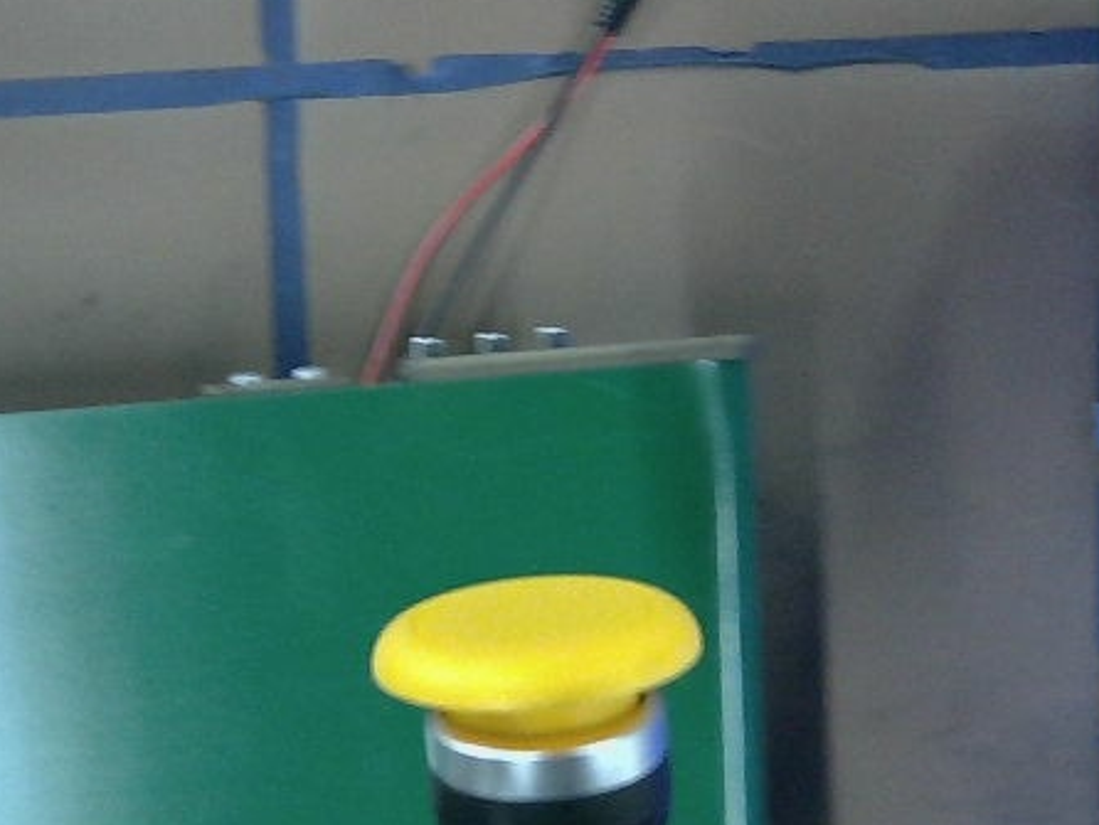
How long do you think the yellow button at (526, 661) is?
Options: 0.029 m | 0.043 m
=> 0.043 m
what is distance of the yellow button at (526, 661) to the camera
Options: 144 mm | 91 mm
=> 144 mm
